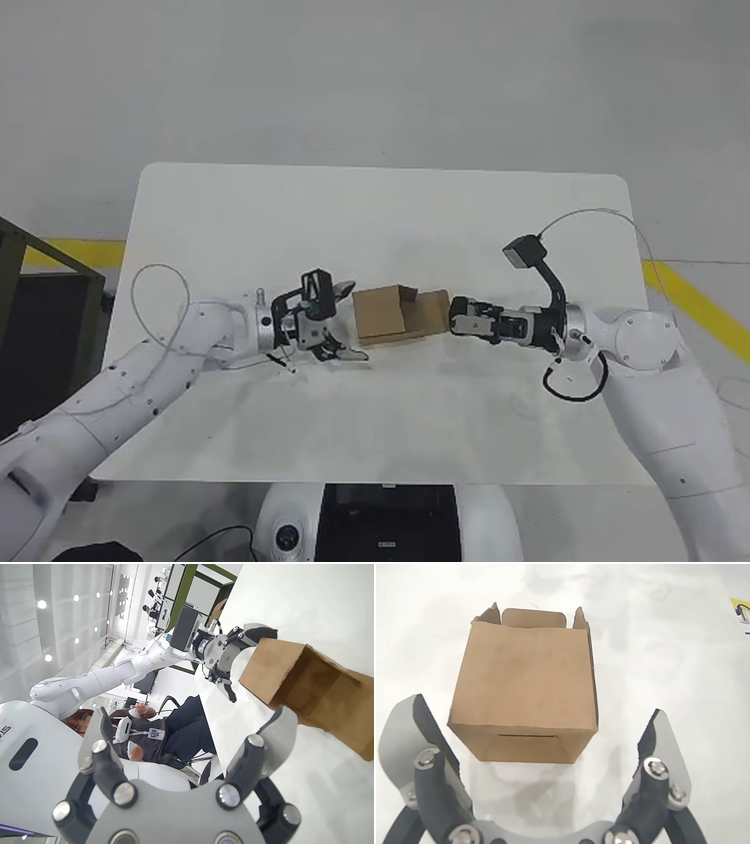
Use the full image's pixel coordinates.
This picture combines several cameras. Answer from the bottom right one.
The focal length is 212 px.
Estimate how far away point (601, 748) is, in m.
0.188
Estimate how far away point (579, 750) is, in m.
0.145
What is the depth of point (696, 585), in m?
0.332
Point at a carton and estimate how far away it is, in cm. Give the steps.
Pixel: (527, 681)
Endpoints: (456, 682), (595, 686)
Apparent span = √((595 - 456)² + (686 - 682)²) = 139 px
Physical span ≈ 7.6 cm
Depth = focal length · physical span / apparent span = 212 · 7.6 / 139 = 11.6 cm
